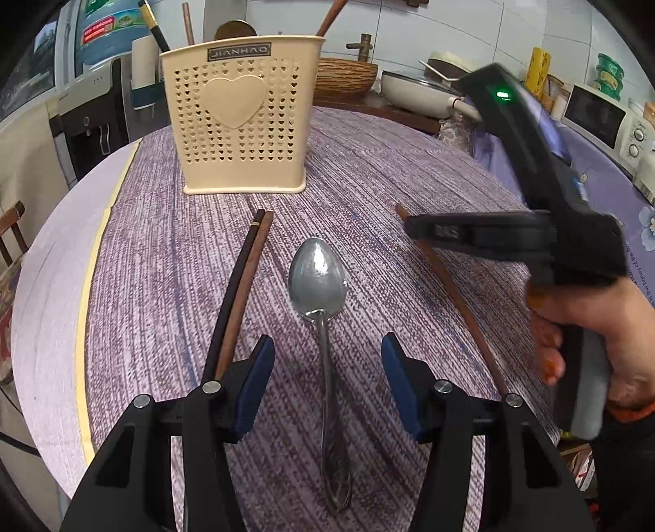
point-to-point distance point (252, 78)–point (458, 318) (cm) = 24
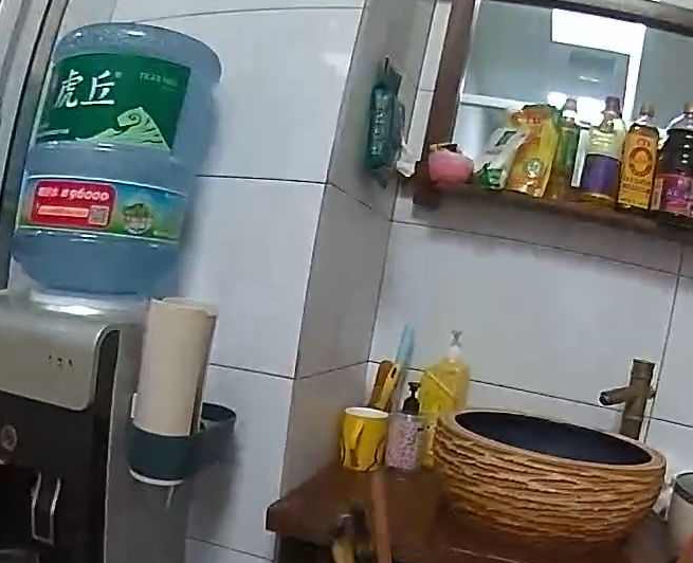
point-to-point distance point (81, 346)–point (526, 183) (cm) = 83
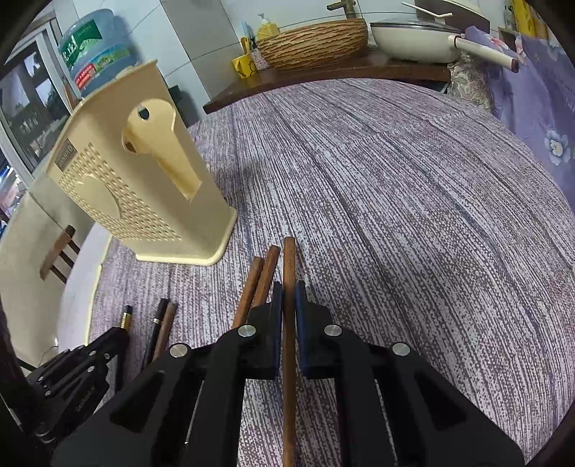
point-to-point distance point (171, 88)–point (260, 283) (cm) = 80
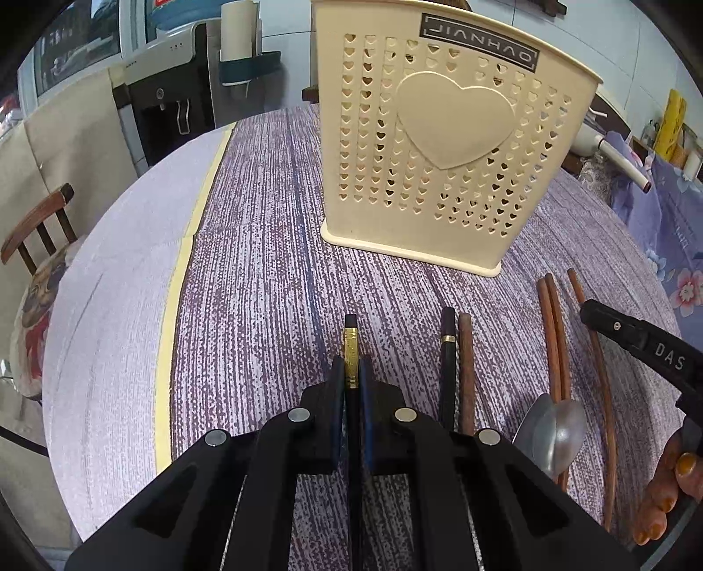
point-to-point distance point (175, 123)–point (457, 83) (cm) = 77
